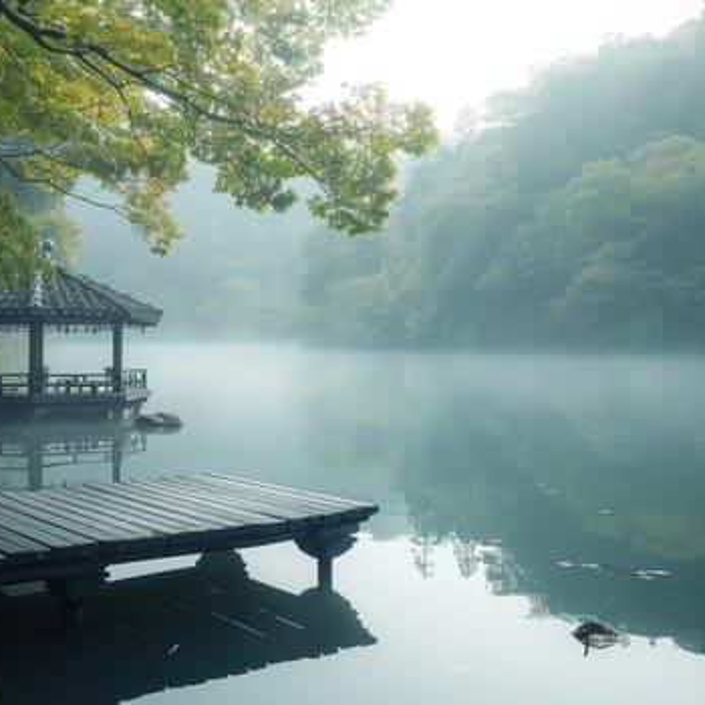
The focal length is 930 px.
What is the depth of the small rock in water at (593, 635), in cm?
612.3
